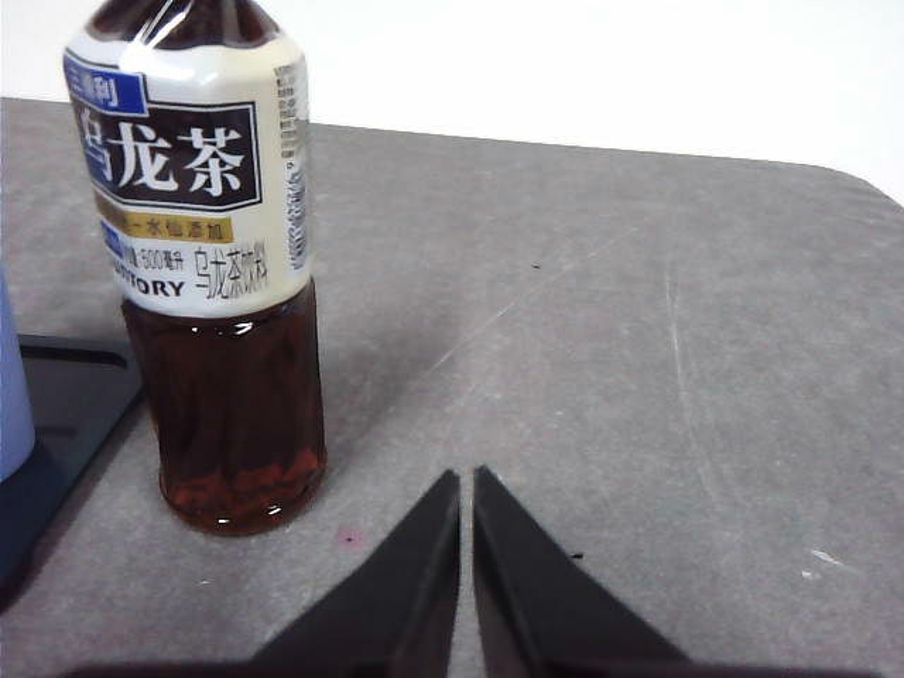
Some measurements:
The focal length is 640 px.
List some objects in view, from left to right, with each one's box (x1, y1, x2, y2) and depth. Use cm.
1. black tray: [0, 335, 141, 606]; 29.6 cm
2. blue plastic object: [0, 268, 35, 482]; 24.8 cm
3. brown tea bottle: [64, 0, 326, 534]; 15.8 cm

